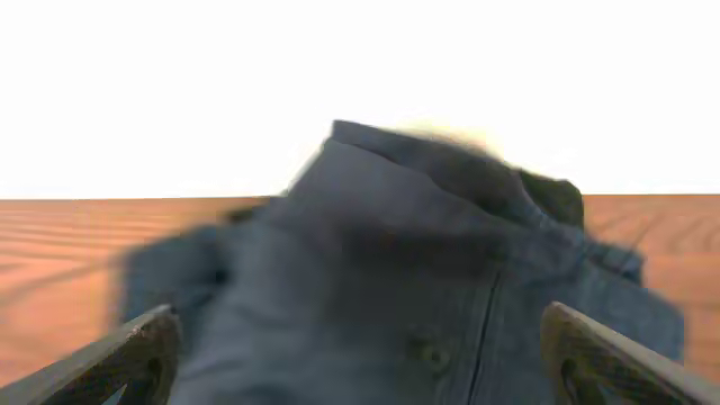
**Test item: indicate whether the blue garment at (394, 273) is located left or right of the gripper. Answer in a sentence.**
In the photo, the blue garment at (394, 273) is found to the right of the gripper.

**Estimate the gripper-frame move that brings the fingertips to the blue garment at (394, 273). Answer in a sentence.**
Measured from the fingertips in the gripper frame, the blue garment at (394, 273) lies 2.2 cm right, 6.1 cm down and 11.1 cm forward.

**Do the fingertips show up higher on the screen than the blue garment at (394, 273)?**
No.

